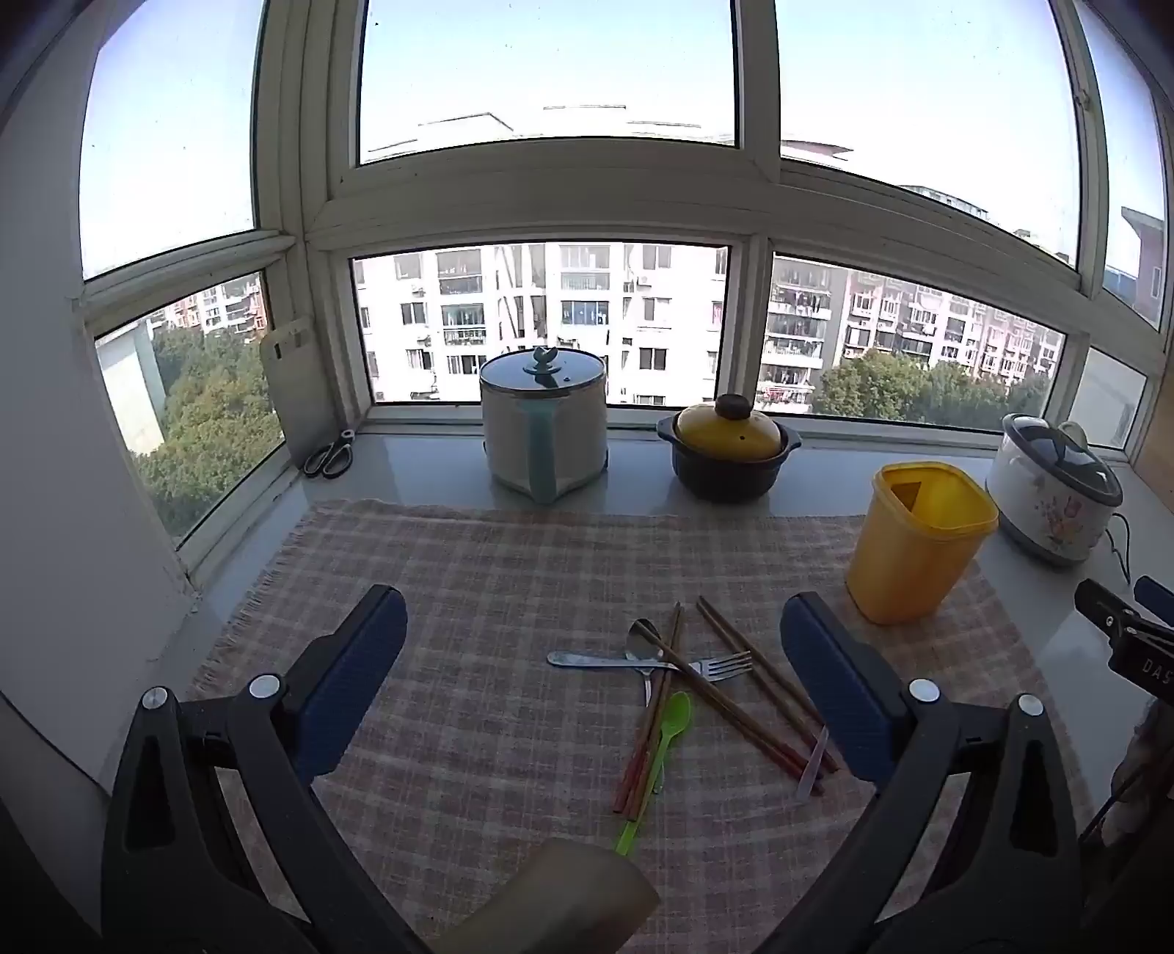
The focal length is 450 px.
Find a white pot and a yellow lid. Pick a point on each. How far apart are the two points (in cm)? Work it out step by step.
White pot: pixel (544, 398), depth ≈ 51.9 cm
Yellow lid: pixel (727, 428), depth ≈ 55.3 cm
Offset in the image plane ≈ 22.9 cm
Depth offset = 55.3 - 51.9 = 3.4 cm
Total distance = √(offset in the image plane² + depth offset²) = √(22.9² + 3.4²) = 23.2 cm
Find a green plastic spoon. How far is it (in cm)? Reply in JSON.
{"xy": [679, 710], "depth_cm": 32.7}
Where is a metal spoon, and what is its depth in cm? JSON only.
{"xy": [637, 647], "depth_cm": 39.0}
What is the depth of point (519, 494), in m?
0.602
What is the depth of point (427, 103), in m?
0.495
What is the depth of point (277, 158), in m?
0.468
